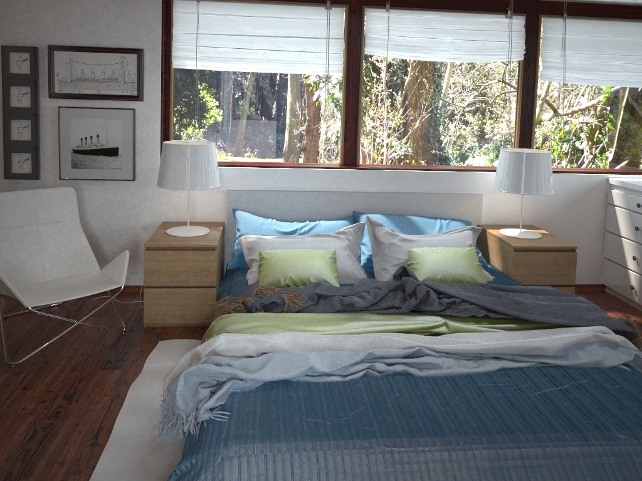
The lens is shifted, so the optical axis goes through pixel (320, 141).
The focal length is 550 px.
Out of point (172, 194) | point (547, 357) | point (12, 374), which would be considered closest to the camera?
point (547, 357)

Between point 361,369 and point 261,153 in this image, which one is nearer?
point 361,369

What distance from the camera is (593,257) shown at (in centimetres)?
422

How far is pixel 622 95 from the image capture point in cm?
429

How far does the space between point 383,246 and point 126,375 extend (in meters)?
1.63

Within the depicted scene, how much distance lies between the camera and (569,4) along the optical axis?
4181 millimetres

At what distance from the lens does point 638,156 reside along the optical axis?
4343mm

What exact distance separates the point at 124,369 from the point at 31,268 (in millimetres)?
922

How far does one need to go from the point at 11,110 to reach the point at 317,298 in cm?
246

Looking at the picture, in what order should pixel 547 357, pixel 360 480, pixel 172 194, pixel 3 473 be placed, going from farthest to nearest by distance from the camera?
pixel 172 194, pixel 547 357, pixel 3 473, pixel 360 480

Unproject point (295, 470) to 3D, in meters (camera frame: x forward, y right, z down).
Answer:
(1.68, -0.08, 1.01)

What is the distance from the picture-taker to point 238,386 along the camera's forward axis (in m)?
2.02

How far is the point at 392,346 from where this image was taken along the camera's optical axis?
2312 mm

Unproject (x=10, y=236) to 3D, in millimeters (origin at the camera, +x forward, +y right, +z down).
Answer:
(3207, -1821, 558)

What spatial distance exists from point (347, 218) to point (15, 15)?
2.64 metres

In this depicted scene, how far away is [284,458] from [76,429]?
1.09 metres

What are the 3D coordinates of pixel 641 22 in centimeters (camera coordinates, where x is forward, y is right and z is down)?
(423, 248, -92)

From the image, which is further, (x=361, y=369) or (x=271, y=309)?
(x=271, y=309)

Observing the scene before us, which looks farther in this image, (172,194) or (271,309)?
(172,194)

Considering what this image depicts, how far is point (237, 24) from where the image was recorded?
12.9 feet

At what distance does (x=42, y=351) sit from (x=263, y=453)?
182cm

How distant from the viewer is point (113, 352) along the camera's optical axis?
2.96m

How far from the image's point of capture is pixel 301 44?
3982mm
